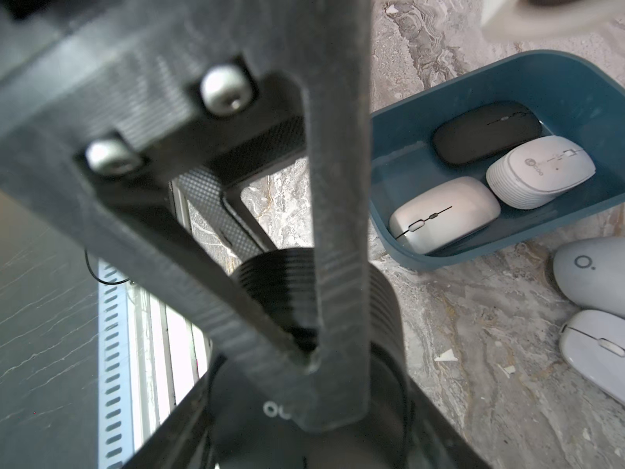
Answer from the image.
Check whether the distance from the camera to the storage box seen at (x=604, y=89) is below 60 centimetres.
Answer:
Yes
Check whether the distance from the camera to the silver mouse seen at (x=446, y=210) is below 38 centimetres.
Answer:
Yes
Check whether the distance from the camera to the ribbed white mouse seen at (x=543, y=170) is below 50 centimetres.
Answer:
Yes
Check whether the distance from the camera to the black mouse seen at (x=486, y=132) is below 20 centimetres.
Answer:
No
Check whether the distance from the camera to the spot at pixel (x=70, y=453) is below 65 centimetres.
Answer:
Yes
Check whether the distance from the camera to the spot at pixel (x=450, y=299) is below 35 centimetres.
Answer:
Yes
